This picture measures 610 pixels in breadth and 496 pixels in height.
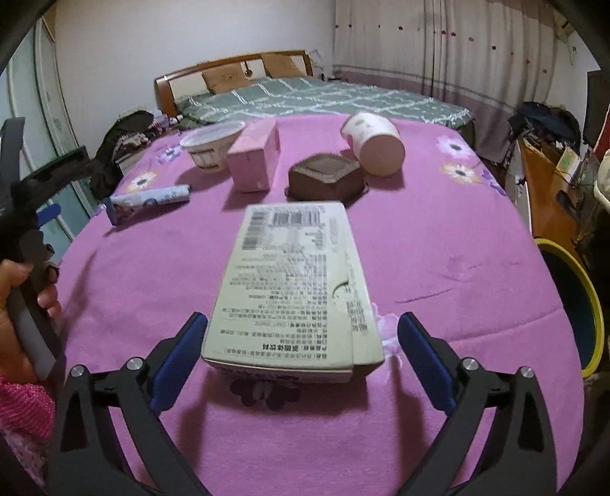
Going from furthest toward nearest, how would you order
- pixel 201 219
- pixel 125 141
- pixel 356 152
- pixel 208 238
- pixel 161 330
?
pixel 125 141, pixel 356 152, pixel 201 219, pixel 208 238, pixel 161 330

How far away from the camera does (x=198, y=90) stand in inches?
68.62

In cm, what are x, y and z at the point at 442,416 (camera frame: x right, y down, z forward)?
(7.8, 9.2, 8.8)

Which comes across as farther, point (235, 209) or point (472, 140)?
point (472, 140)

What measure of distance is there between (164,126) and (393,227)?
219.9 centimetres

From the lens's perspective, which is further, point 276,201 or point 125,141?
point 125,141

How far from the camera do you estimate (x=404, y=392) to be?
10.3 centimetres

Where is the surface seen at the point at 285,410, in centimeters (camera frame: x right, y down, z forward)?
(-0.9, 8.5, 10.3)

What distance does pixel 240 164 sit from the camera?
0.732 feet

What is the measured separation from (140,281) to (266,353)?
15.1cm

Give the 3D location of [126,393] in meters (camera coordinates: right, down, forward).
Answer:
(-0.053, 0.043, 0.045)

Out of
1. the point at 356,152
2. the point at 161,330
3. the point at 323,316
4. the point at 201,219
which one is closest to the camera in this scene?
the point at 323,316

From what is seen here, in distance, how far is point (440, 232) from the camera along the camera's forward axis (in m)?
0.185

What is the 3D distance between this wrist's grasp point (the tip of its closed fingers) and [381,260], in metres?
0.076

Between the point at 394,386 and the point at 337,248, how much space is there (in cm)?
8.7

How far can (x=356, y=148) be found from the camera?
0.248m

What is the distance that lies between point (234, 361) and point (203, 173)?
282 millimetres

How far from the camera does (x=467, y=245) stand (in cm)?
17.2

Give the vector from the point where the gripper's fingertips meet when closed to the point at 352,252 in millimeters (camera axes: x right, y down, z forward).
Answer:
(28, -36, 5)

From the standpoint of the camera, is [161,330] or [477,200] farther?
[477,200]

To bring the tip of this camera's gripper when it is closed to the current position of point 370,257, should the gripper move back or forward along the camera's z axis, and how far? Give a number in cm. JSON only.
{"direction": "forward", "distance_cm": 4.3}

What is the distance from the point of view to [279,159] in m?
0.298

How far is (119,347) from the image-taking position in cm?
12.7

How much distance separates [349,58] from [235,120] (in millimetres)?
2596

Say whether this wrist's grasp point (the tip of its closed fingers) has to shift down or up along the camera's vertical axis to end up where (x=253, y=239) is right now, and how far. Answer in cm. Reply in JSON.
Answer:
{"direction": "up", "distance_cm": 4.4}

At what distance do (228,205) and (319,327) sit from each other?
7.04 inches

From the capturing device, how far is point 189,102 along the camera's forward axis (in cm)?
166.0
